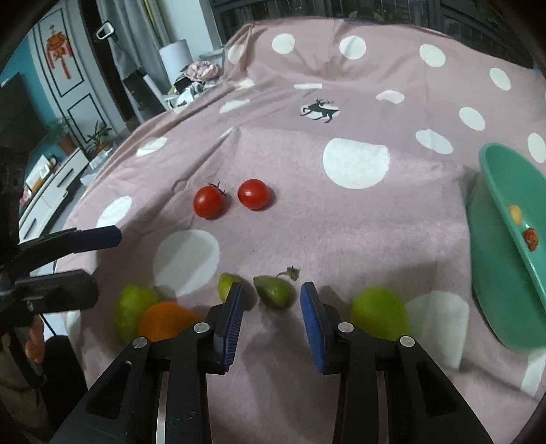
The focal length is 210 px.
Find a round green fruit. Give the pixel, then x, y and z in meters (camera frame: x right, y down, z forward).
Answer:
(378,318), at (0.057, 0.045, 0.095)

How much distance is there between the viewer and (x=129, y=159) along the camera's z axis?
337mm

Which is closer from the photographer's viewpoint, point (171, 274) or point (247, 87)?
point (171, 274)

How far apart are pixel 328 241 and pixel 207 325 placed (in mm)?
114

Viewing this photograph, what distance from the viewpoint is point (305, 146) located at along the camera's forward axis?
8.38 inches

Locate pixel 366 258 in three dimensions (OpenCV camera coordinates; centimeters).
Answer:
(7.0, 1.8, 14.4)

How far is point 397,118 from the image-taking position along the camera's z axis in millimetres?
276

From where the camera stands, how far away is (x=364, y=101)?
12.91 inches

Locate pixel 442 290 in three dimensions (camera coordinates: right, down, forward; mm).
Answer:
(111, 37, 99)

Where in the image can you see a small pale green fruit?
(226, 285)

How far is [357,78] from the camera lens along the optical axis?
372 mm

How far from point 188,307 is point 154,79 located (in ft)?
4.968

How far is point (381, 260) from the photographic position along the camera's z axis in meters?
0.138

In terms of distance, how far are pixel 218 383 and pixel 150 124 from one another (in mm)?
520

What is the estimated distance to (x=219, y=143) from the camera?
9.61 inches

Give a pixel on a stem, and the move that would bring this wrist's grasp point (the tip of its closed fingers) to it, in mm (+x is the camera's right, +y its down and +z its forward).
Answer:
(293,273), offset (15, -7, 24)

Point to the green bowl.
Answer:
(490, 239)

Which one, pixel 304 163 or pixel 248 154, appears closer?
pixel 304 163

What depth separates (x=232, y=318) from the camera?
85 mm

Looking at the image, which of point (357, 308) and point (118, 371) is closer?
point (118, 371)

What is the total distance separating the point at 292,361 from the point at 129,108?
2656 millimetres
